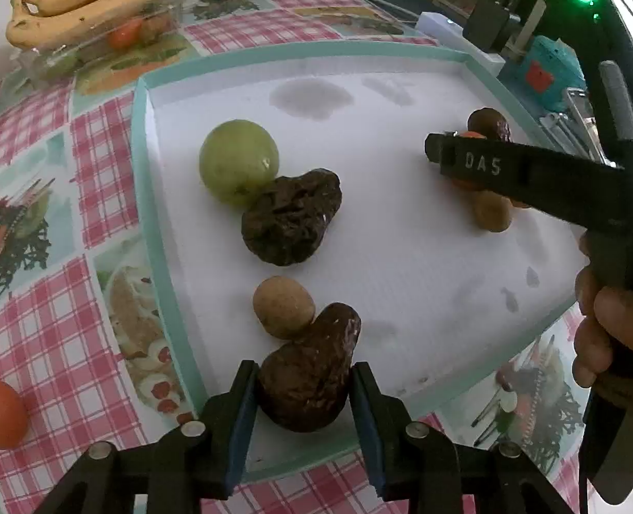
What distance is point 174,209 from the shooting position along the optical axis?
156mm

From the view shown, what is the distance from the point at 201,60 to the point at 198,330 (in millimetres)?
178

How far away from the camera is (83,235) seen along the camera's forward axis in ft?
0.478

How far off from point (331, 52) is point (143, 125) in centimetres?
15.2

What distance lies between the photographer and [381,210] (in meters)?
0.175

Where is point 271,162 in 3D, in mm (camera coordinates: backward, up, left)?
(-141, 44, 20)

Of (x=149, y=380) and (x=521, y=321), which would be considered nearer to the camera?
(x=149, y=380)

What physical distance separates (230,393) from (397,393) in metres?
0.083

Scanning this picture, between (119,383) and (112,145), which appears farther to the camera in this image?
(112,145)

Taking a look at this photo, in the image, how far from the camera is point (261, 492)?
4.29 inches

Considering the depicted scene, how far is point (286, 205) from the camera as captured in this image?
4.90 inches

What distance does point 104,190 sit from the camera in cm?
16.0

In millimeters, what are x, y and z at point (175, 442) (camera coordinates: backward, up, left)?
(-63, -46, 35)

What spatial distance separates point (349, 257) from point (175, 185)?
104 millimetres

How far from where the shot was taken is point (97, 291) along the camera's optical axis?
135mm

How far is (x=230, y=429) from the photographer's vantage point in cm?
7.3

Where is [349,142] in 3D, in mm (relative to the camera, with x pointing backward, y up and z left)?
(-194, 73, -22)

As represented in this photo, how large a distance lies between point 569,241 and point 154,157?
12.21 inches

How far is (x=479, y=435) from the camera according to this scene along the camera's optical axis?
0.132 metres

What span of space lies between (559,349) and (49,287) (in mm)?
319

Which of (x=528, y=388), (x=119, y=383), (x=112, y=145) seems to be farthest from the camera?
(x=112, y=145)

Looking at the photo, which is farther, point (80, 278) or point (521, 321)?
point (521, 321)

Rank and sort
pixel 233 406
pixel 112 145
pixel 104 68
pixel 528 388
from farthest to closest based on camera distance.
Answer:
pixel 104 68, pixel 112 145, pixel 528 388, pixel 233 406
